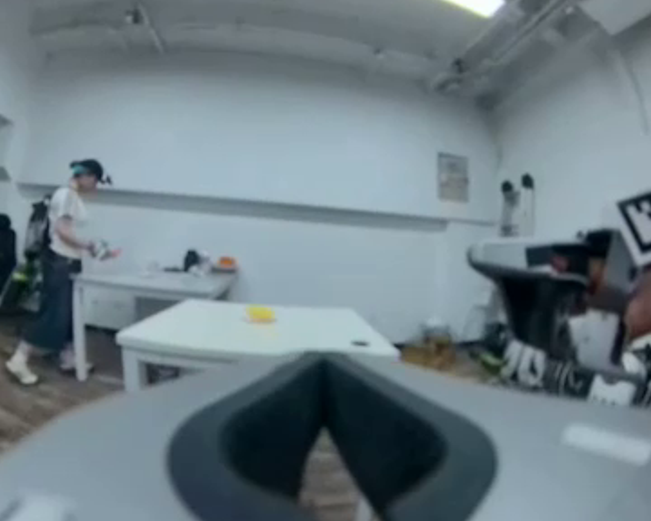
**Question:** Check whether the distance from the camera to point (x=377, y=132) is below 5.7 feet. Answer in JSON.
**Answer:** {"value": false}

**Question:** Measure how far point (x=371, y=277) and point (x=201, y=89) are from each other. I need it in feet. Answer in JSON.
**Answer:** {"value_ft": 8.6}

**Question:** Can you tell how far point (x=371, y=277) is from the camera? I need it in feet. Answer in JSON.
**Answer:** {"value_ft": 9.3}

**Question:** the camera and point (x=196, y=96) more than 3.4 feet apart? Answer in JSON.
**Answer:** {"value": true}

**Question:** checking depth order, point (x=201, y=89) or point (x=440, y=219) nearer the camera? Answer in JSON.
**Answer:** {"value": "point (x=201, y=89)"}

